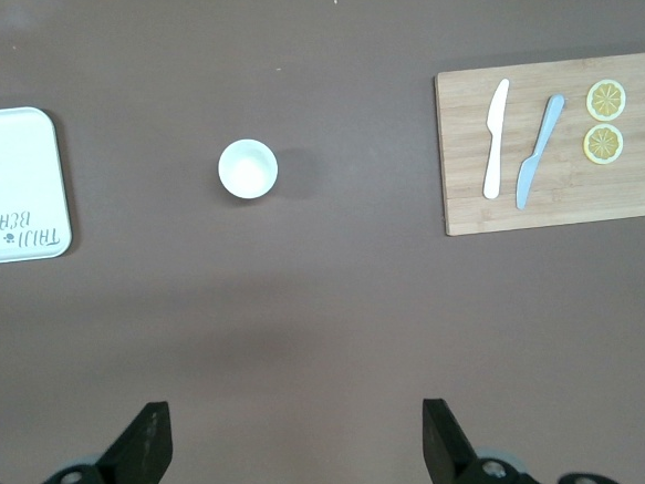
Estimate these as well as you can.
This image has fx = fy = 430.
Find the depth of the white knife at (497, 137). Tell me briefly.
Approximately 63.0 cm.
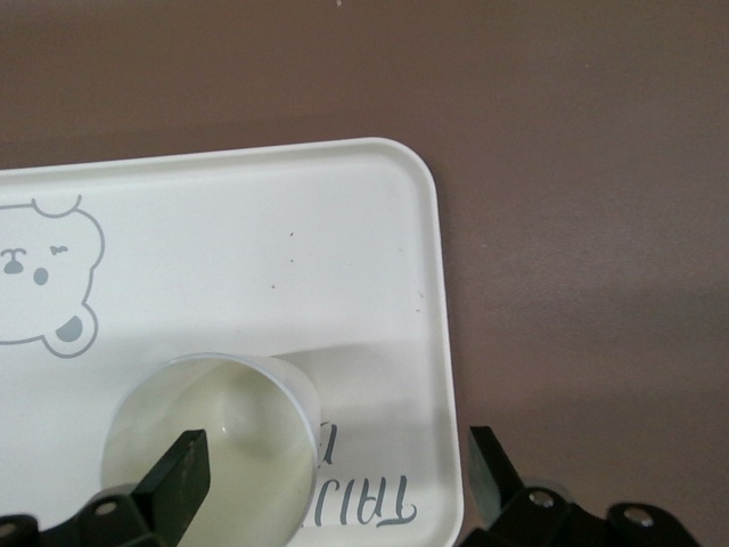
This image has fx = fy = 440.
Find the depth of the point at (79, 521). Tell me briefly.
Approximately 10.0 cm.
